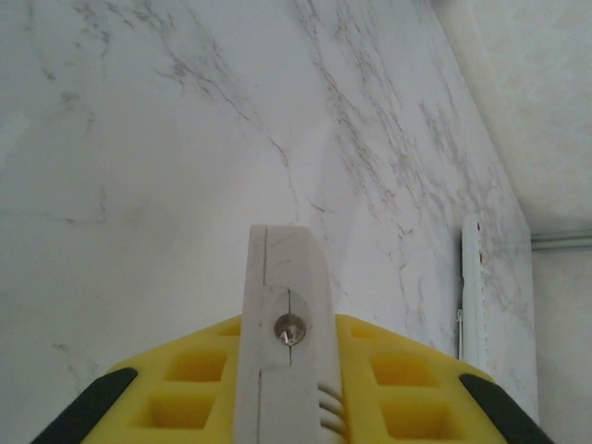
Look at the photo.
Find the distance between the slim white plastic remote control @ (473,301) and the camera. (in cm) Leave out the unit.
35
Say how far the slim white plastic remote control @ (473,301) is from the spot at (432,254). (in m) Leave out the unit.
0.07
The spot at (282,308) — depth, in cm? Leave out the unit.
6
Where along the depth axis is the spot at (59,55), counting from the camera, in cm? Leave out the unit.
12
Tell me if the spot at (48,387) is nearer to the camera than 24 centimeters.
Yes
